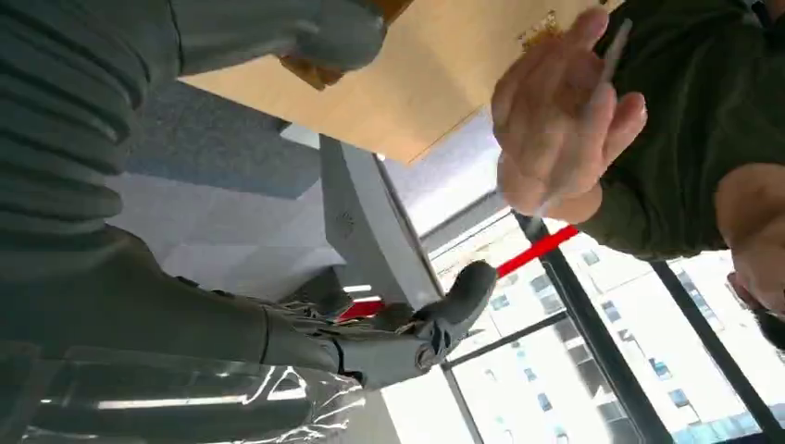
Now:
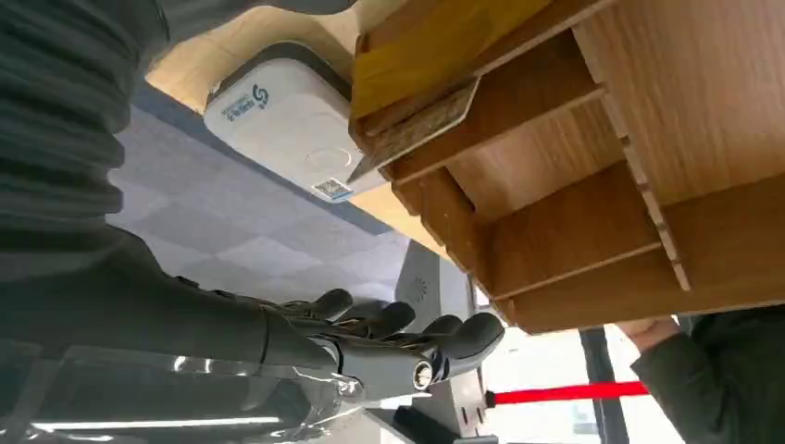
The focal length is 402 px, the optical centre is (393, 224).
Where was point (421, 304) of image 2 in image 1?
[349, 239]
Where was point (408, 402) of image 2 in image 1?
hidden
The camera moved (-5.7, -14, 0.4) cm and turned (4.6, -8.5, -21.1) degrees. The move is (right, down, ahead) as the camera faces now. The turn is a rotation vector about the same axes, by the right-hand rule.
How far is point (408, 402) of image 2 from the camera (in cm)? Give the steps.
Same point in image 1: hidden, so can't triangulate
Depth: about 127.8 cm
